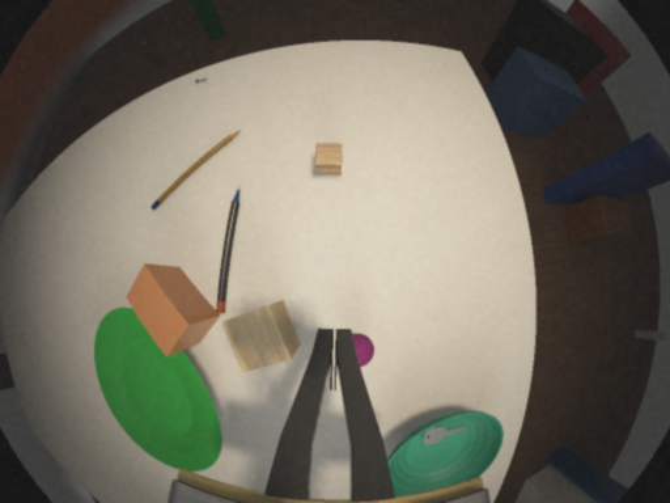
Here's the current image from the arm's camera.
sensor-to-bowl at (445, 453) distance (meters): 0.165
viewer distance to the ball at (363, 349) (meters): 0.161
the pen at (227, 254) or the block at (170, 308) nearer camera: block
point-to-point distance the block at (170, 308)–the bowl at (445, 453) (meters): 0.298
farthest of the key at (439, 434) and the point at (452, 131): point at (452, 131)
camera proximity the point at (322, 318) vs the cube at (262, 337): cube at (262, 337)
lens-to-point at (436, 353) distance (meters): 0.184
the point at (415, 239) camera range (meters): 0.196
